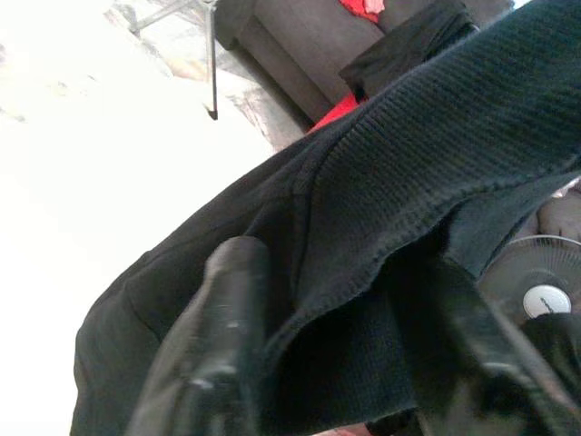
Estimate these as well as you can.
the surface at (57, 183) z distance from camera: 30.9 inches.
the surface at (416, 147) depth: 2.6 inches.
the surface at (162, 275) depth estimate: 5.7 inches.
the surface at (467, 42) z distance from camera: 2.6 inches.
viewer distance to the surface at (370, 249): 2.8 inches.
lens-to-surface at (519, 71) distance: 2.4 inches.
